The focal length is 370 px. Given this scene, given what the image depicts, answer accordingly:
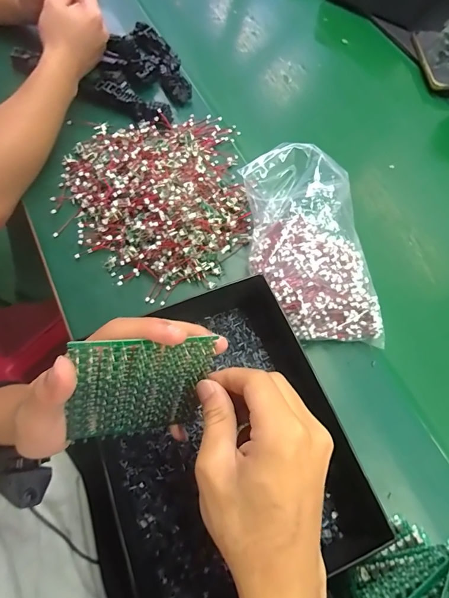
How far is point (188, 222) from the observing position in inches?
17.12

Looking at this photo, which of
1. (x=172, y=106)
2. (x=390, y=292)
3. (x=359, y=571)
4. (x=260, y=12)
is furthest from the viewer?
(x=260, y=12)

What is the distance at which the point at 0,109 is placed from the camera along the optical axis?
1.491 ft

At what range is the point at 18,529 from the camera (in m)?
0.432

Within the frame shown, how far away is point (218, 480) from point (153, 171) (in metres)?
0.373

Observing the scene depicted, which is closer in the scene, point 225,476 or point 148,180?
point 225,476

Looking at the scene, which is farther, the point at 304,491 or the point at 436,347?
the point at 436,347

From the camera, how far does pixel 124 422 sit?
0.251 metres

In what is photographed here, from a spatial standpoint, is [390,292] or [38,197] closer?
[38,197]

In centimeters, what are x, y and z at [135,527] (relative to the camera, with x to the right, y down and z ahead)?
(-7.3, 18.7, 30.5)

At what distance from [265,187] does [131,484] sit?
13.15 inches

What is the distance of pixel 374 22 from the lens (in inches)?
27.14

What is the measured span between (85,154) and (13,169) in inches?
3.92

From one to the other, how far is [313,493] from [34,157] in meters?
0.483

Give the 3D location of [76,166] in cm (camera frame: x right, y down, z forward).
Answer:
(-20.2, -18.1, 51.1)

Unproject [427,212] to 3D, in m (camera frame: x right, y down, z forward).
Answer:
(0.341, -0.145, 0.628)

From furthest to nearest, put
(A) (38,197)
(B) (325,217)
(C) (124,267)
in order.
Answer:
(A) (38,197) → (C) (124,267) → (B) (325,217)

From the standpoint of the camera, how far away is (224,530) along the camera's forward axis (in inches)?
7.39

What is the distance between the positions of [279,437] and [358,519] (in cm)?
19.4

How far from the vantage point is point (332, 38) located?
703mm

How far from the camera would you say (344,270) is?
1.318ft

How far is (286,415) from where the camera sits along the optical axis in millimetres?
193

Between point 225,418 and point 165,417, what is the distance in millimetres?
62
